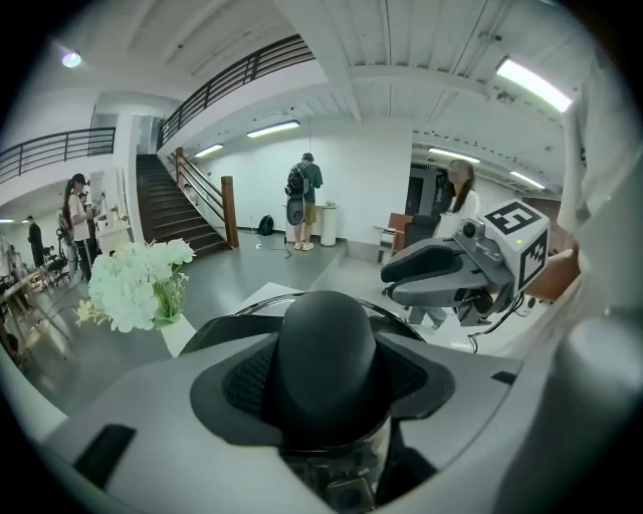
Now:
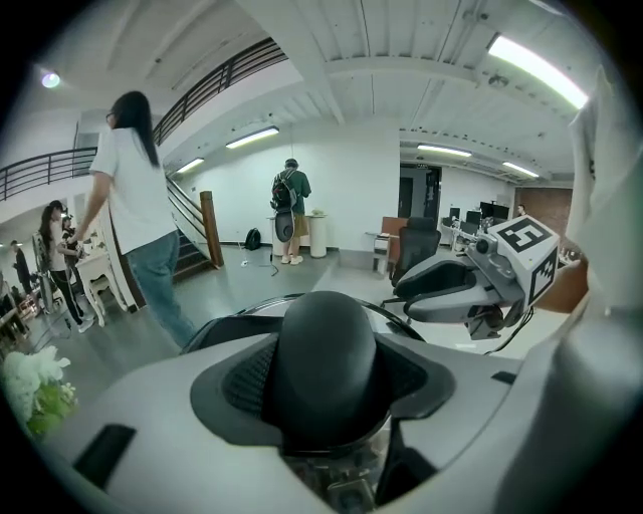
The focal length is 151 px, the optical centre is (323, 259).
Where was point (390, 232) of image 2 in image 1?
[396, 227]
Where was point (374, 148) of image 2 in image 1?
[387, 147]
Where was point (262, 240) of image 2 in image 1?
[275, 227]
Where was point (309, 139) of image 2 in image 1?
[327, 134]
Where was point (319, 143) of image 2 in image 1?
[336, 138]
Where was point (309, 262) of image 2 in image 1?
[319, 249]
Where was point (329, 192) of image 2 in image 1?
[341, 184]
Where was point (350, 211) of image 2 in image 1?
[360, 205]
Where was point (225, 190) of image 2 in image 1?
[241, 176]
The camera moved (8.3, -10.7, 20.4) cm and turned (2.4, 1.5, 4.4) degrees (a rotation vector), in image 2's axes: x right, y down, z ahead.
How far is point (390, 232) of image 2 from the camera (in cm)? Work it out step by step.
In image 1: (396, 227)
Lens distortion: small
Without the rotation = (396, 227) rotated by (-2.4, -1.5, -4.4) degrees = (388, 229)
Disparity in y = 229 - 232 = -3 px, too small to triangulate
Depth by eye ≈ 250.3 cm
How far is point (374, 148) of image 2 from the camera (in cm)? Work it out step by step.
In image 1: (387, 147)
Lens distortion: too large to triangulate
Depth by eye ≈ 221.6 cm
